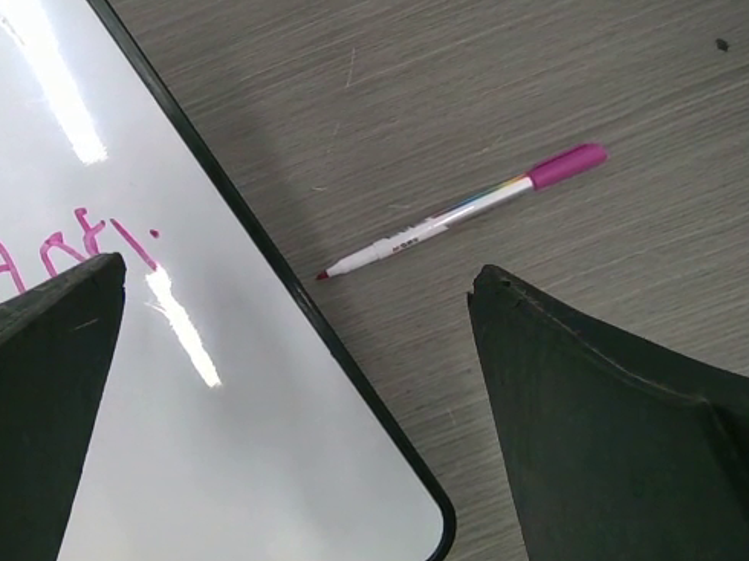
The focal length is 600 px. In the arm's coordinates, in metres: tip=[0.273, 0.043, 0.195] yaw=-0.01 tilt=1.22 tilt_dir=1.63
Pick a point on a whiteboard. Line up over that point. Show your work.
Whiteboard: at (2, 142)
Going straight down, the gripper lands at: (364, 351)
Gap right in the picture ~ -0.105 m
Gap up in the picture ~ 0.053 m
Picture right, in the arm's axes = (cos(yaw), sin(yaw)) = (cos(-0.01), sin(-0.01)) = (1.000, -0.010)
Picture up, in the arm's axes = (-sin(yaw), cos(yaw)) = (0.010, 1.000)
Move = gap right * picture right + gap up * picture up = -0.105 * (1.000, -0.010) + 0.053 * (0.010, 1.000) = (-0.104, 0.054) m
Goal = tip + move = (0.273, 0.043) + (-0.104, 0.054) = (0.169, 0.097) m
Distance to move = sqrt((-0.104)**2 + 0.054**2) = 0.117 m
Lined up before the move (within 0.02 m)? 0.117 >= 0.02, so no
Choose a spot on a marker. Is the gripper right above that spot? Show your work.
Marker: at (583, 158)
Going straight down, the gripper lands at: (364, 351)
Gap right in the picture ~ 0.121 m
Gap up in the picture ~ 0.099 m
Picture right, in the arm's axes = (cos(yaw), sin(yaw)) = (cos(-0.01), sin(-0.01)) = (1.000, -0.010)
Picture up, in the arm's axes = (-sin(yaw), cos(yaw)) = (0.010, 1.000)
Move = gap right * picture right + gap up * picture up = 0.121 * (1.000, -0.010) + 0.099 * (0.010, 1.000) = (0.122, 0.098) m
Goal = tip + move = (0.273, 0.043) + (0.122, 0.098) = (0.395, 0.141) m
Distance to move = sqrt(0.122**2 + 0.098**2) = 0.156 m
Lined up (within 0.02 m)? 0.156 >= 0.02, so no
